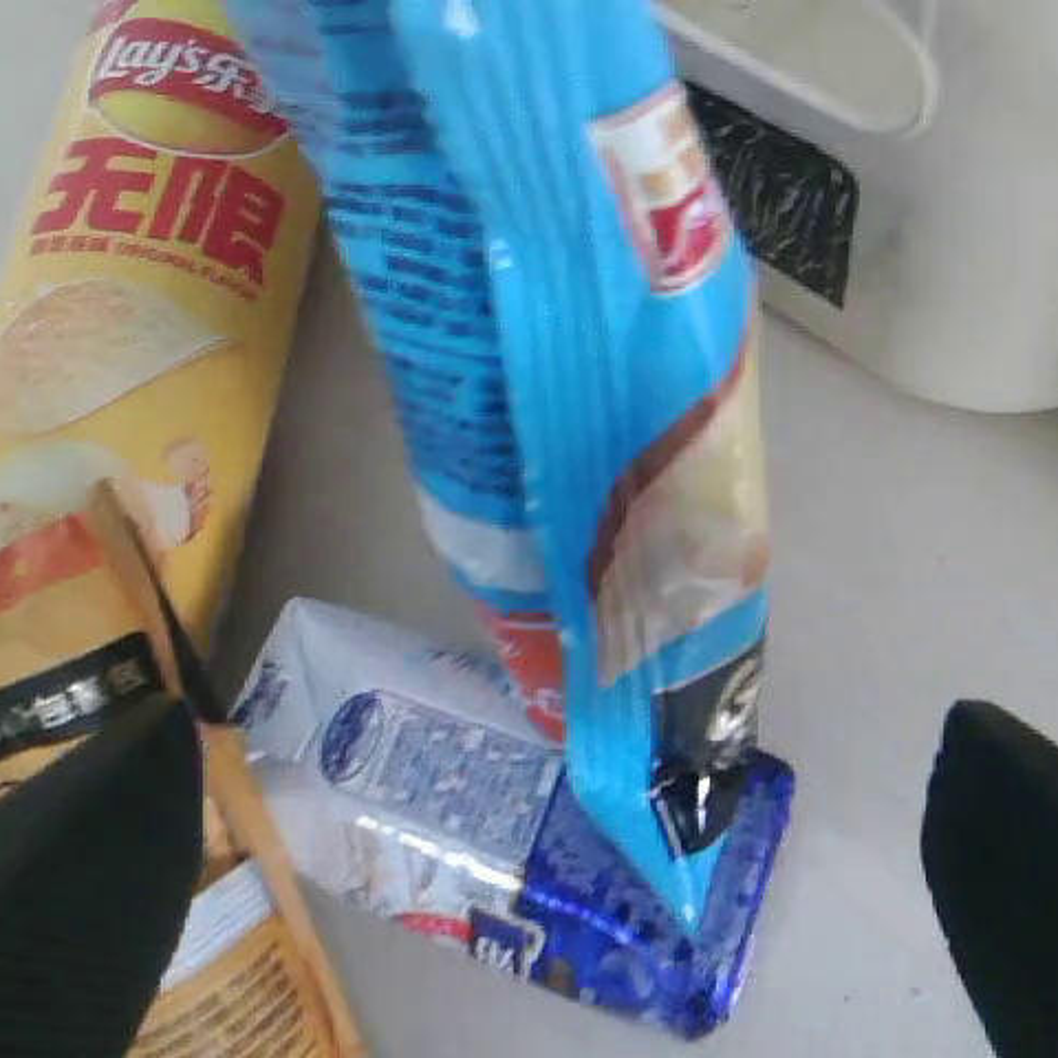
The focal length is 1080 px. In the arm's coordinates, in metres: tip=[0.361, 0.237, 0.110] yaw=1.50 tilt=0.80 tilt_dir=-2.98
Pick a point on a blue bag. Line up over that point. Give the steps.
Blue bag: pixel (538, 289)
Where the gripper would land: (637, 824)
Offset right in the image ≈ 0.002 m
Offset up in the image ≈ 0.044 m
Image right, in the arm's axes = (cos(yaw), sin(yaw)) = (cos(1.50), sin(1.50)) = (0.071, 0.997)
Image up, in the arm's axes = (-sin(yaw), cos(yaw)) = (-0.997, 0.071)
Move = offset right × image right + offset up × image up = 0.002 × (0.071, 0.997) + 0.044 × (-0.997, 0.071) = (-0.044, 0.005) m
Target = tip + move = (0.361, 0.237) + (-0.044, 0.005) = (0.317, 0.242) m
Distance to move = √((-0.044)² + 0.005²) = 0.044 m
Already lined up (within 0.02 m)? 0.044 ≥ 0.02, so no
